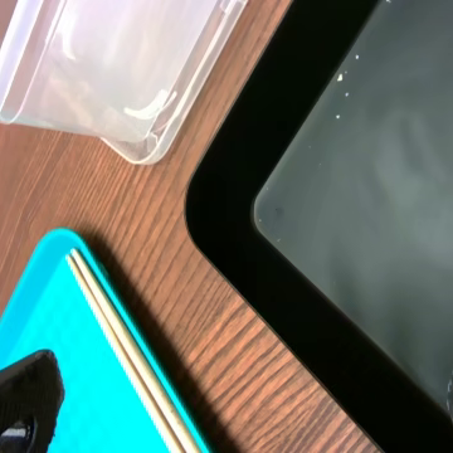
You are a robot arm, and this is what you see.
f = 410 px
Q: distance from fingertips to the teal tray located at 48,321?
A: 11.4 in.
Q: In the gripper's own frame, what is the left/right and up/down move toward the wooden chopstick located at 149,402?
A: Left by 2.5 in and down by 5.0 in.
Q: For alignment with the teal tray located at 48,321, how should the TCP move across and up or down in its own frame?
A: Left by 6.6 in and down by 5.4 in.
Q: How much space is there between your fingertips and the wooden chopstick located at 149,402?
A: 7.0 in.
